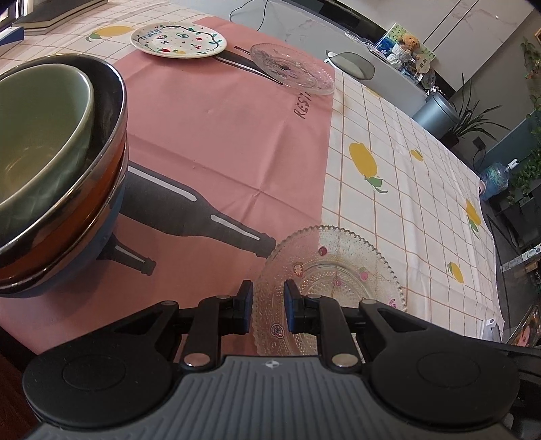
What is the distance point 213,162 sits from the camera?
0.686ft

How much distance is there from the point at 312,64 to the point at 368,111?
0.142 metres

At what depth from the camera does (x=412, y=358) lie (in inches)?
2.14

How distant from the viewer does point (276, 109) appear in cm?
28.4

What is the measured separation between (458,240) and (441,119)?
1353 millimetres

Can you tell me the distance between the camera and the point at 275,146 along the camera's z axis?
0.250m

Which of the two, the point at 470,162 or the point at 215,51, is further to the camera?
the point at 470,162

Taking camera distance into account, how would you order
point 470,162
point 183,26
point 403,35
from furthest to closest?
point 470,162 > point 403,35 > point 183,26

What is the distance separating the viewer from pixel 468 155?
1789 mm

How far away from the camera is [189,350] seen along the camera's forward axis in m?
0.063

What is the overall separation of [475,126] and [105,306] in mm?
2261

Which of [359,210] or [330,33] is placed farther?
[330,33]

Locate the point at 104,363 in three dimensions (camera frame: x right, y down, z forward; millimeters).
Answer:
(-45, 37, 49)

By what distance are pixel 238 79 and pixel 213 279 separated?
258 millimetres

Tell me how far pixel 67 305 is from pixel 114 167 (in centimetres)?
10.1

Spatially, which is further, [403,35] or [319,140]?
[403,35]

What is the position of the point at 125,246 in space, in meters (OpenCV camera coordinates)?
(-0.097, 0.014, 0.149)

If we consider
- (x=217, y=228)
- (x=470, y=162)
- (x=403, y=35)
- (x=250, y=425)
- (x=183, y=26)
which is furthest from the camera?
(x=470, y=162)

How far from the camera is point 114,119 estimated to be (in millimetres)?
85

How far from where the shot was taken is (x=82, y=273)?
0.127 meters

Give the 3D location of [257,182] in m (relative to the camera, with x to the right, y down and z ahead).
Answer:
(-0.012, -0.038, 0.218)

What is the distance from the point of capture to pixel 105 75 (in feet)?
0.291

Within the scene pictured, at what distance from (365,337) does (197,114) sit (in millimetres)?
238
